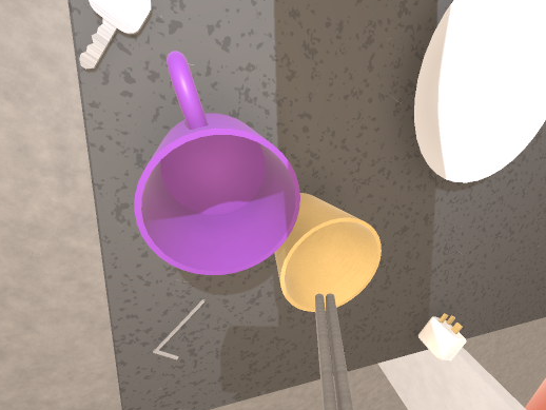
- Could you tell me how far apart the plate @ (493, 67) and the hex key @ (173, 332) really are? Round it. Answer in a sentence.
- The Euclidean distance from the plate @ (493, 67) to the hex key @ (173, 332) measures 41 centimetres.
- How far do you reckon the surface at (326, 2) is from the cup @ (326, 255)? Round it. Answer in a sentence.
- The estimated distance from the cup @ (326, 255) to the surface at (326, 2) is 21 centimetres.
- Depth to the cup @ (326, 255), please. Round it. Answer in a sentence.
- The distance between the lens and the cup @ (326, 255) is 24 centimetres.
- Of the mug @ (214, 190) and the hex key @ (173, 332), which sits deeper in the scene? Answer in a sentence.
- Out of the mug @ (214, 190) and the hex key @ (173, 332), the one further from the camera is the hex key.
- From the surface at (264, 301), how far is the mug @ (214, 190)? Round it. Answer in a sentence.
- distance from the surface at (264, 301) to the mug @ (214, 190) is roughly 14 centimetres
